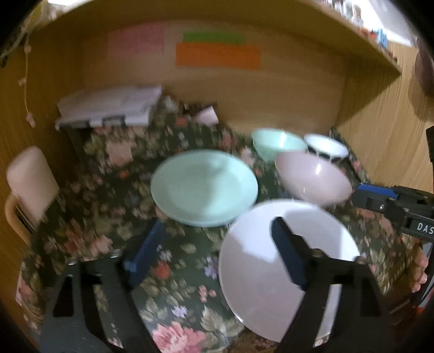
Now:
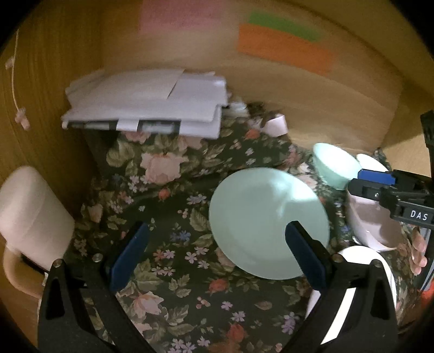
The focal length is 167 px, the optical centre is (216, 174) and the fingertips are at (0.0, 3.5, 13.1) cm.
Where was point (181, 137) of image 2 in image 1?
[129, 128]
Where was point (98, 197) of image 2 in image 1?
[77, 179]
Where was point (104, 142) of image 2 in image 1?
[82, 139]
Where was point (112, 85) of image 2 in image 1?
[88, 99]
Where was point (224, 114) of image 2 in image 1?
[158, 110]
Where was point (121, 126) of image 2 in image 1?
[92, 123]
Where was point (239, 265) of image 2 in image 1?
[172, 217]
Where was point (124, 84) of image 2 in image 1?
[96, 98]
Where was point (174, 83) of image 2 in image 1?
[127, 93]
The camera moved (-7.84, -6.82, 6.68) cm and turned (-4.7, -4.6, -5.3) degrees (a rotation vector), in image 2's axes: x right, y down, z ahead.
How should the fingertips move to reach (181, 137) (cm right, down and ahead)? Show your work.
In image 1: (129, 128)
Lens distortion: too large to triangulate
Depth by eye ≈ 18.6 cm
Right of the camera ≈ -4.1 cm
Down from the camera ≈ -4.3 cm
From the fingertips = (right, down, depth) - fingertips = (-4.1, -4.3, 18.6) - (0.0, 3.5, 13.1) = (-4.1, -7.8, 5.5) cm
Between the fingers? no
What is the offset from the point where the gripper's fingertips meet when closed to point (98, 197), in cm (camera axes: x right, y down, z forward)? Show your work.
In image 1: (77, 179)
Lens distortion: too large to triangulate
Depth by eye ≈ 19.0 cm
Right of the camera ≈ -16.8 cm
Down from the camera ≈ 3.3 cm
From the fingertips = (right, down, depth) - fingertips = (-16.8, 3.3, 19.0) - (0.0, 3.5, 13.1) = (-16.8, -0.2, 5.9) cm
Between the fingers? no
